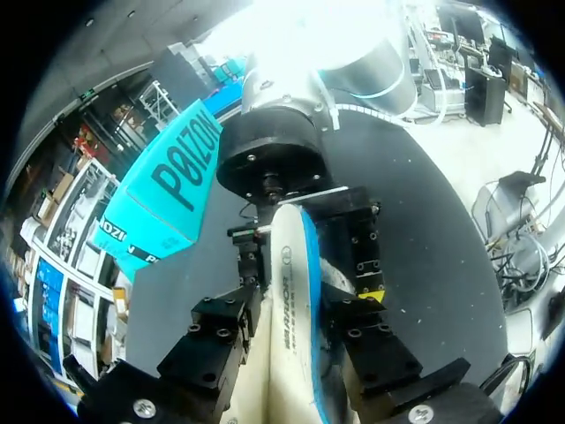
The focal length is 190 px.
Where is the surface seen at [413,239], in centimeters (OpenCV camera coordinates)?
(12.3, 2.1, 15.4)

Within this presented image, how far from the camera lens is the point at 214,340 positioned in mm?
60

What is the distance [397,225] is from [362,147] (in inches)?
5.56

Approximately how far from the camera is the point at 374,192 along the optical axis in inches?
7.97

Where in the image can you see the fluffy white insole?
[291,301]

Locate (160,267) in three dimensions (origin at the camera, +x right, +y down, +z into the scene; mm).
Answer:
(-269, 103, 315)

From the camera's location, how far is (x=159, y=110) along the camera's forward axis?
102.55 inches

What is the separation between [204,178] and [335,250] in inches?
12.15

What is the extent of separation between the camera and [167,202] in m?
0.252

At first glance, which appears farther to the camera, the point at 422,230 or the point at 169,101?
the point at 169,101

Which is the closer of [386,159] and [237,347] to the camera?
[237,347]

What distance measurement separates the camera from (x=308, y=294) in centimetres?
9.6

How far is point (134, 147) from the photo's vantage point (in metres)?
2.362

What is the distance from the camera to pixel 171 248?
0.973 feet

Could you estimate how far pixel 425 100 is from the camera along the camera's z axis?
1.080 m

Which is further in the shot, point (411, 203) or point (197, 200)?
point (197, 200)

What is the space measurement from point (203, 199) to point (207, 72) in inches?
61.82

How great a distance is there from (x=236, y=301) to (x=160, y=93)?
4.147m
